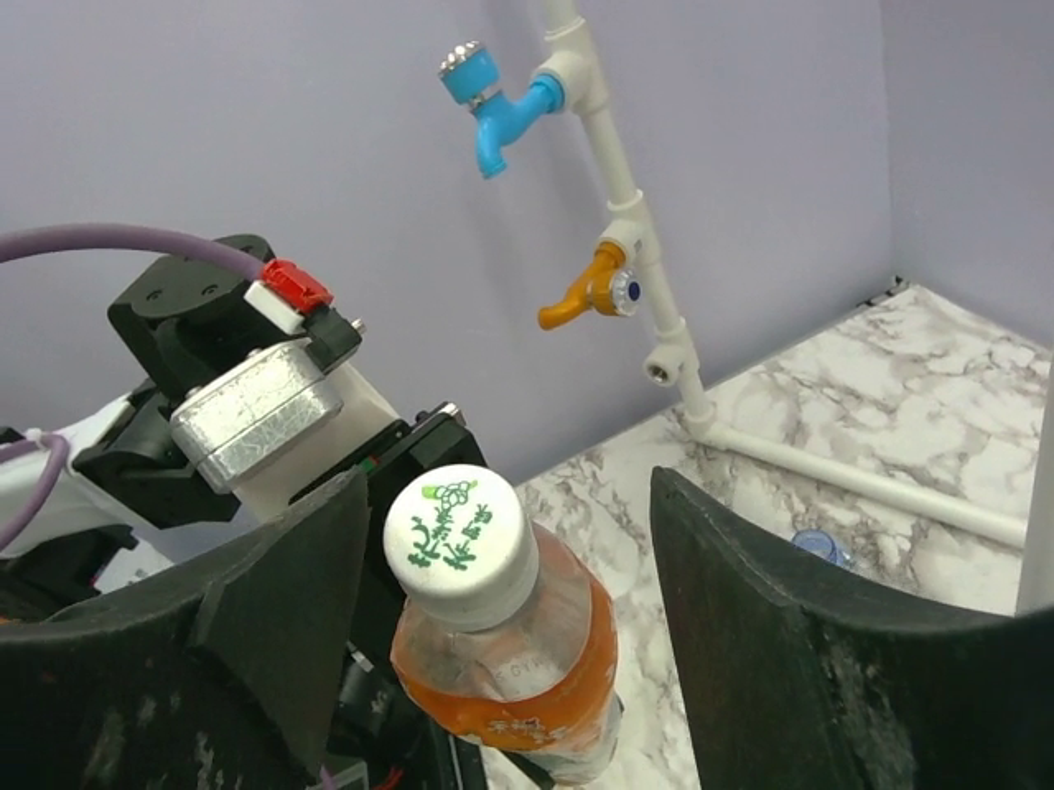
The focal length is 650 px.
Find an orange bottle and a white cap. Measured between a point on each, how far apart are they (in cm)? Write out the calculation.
Orange bottle: at (506, 641), depth ~ 14.8 cm
White cap: at (458, 535), depth ~ 13.6 cm
Difference across the image ~ 2.8 cm
Depth difference = 14.8 - 13.6 = 1.2 cm
Distance = sqrt(difference across the image**2 + depth difference**2) = sqrt(2.8**2 + 1.2**2) = 3.0 cm
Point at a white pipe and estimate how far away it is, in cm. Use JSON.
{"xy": [909, 497], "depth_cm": 60.2}
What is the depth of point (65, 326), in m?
0.616
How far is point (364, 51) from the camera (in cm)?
56.3
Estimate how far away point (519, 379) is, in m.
0.790
